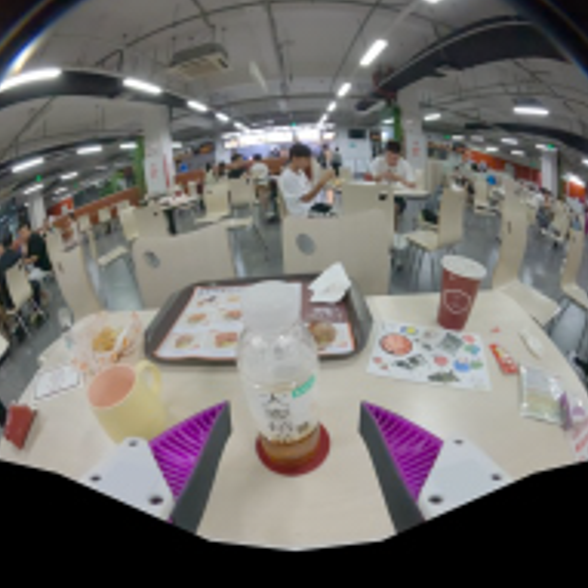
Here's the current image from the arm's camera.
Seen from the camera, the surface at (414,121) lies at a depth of 18 feet.
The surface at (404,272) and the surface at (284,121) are 21 feet apart.
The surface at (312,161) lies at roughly 8 feet from the camera.
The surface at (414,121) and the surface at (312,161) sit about 17 feet from each other.
